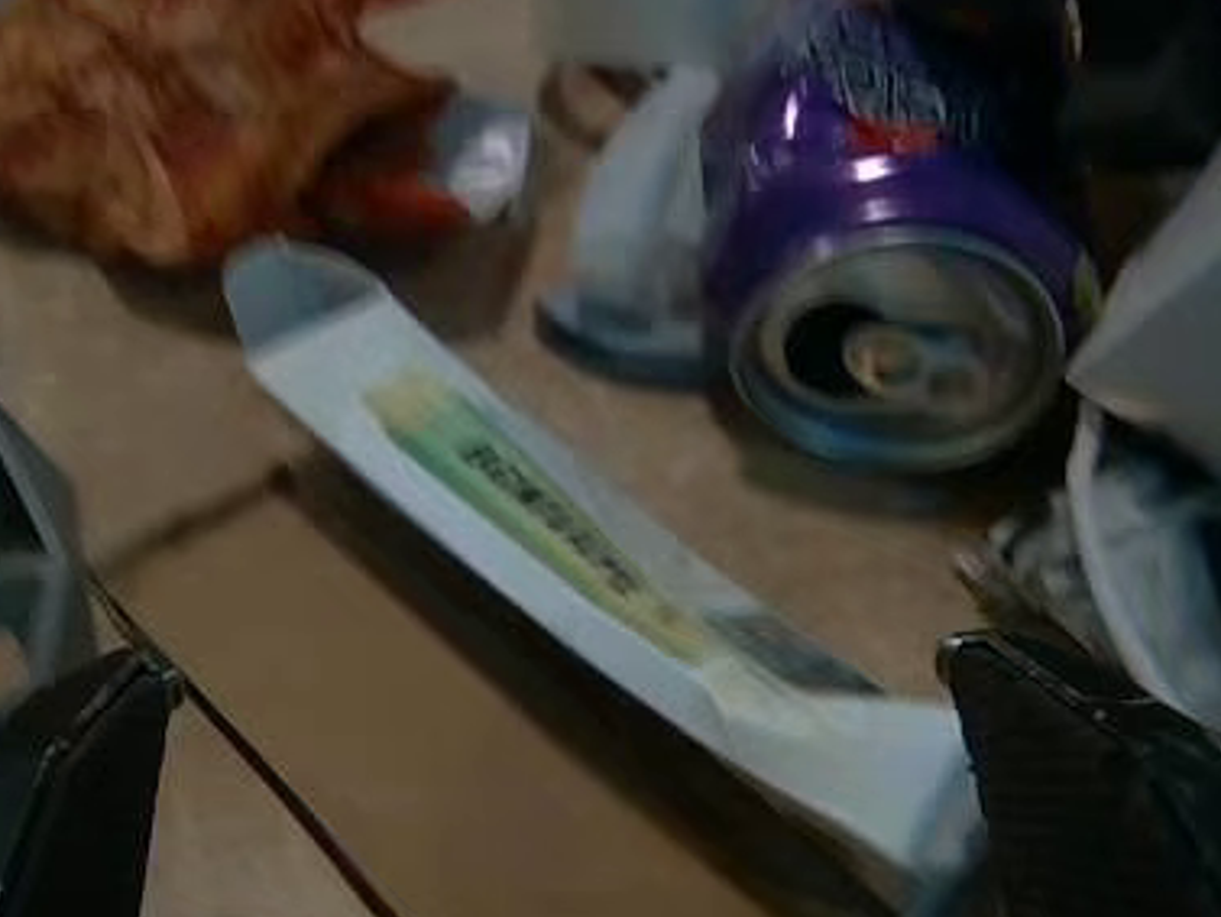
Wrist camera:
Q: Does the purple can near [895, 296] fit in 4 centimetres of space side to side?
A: No
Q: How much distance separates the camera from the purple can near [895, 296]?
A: The purple can near [895, 296] sits about 21.5 centimetres away.
